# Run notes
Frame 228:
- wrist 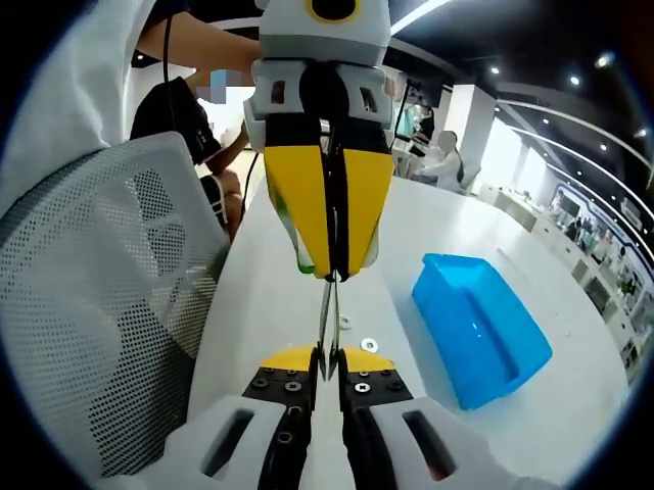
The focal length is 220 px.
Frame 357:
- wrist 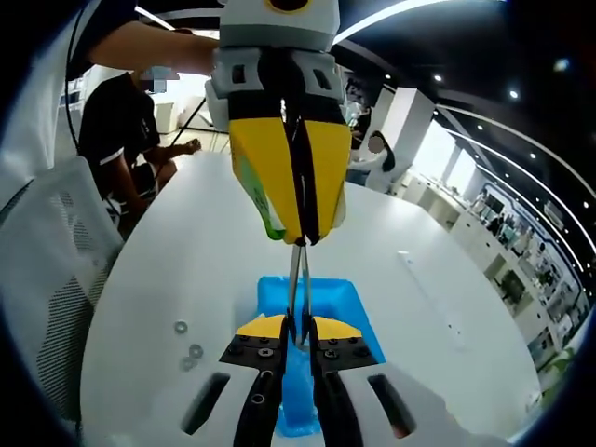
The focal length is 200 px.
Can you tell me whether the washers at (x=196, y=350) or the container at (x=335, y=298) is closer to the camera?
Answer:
The washers
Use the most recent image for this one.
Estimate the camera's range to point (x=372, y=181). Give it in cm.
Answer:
217.0 cm
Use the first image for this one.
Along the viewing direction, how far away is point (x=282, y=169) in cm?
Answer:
6.9 cm
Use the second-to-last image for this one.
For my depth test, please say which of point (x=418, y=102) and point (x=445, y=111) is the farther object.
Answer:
Point (x=445, y=111)
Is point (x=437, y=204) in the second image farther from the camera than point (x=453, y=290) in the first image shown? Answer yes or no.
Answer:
Yes
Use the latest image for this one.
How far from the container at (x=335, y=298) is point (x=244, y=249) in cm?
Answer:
16.0 cm
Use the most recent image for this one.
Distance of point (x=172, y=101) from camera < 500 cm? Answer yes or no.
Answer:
Yes
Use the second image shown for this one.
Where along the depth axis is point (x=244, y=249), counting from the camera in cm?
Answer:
30.7 cm
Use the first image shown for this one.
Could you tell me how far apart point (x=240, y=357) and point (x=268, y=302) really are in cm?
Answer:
6.2 cm
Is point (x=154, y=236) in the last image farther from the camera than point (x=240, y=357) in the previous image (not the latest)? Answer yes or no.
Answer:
Yes
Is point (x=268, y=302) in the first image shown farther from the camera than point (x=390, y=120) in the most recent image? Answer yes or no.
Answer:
No
